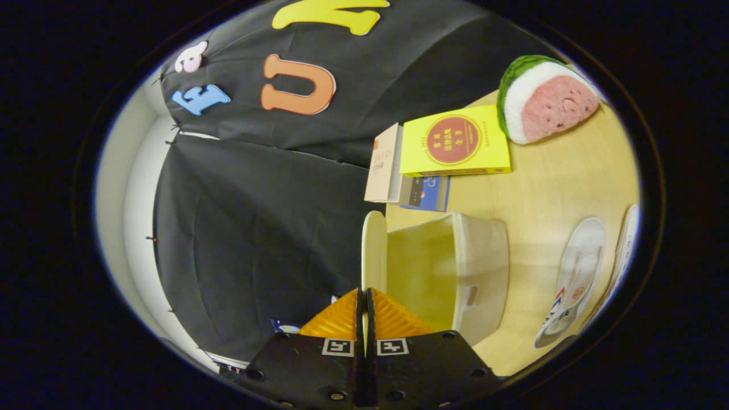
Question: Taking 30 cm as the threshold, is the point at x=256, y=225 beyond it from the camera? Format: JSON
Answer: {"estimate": true}

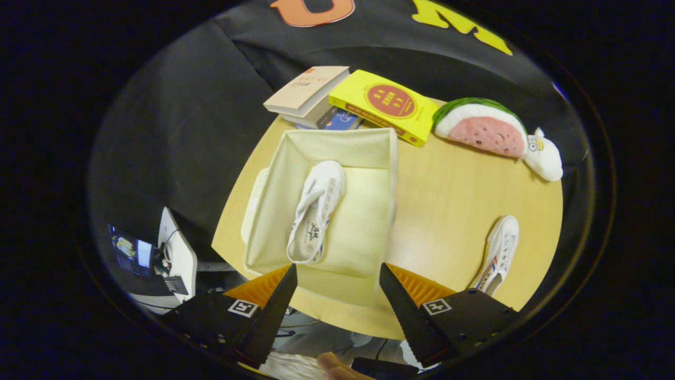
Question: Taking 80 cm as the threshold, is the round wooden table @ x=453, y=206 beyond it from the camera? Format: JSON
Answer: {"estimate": false}

